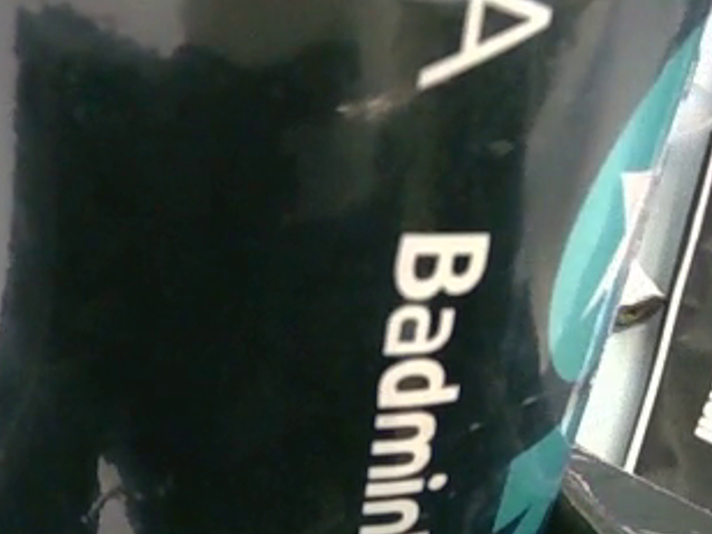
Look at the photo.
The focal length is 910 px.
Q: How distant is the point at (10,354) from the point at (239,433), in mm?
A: 19
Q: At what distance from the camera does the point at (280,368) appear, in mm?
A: 66
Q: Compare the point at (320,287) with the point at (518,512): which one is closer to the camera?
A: point at (320,287)
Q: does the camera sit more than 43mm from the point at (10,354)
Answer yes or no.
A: Yes.
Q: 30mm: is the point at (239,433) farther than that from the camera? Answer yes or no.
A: Yes.
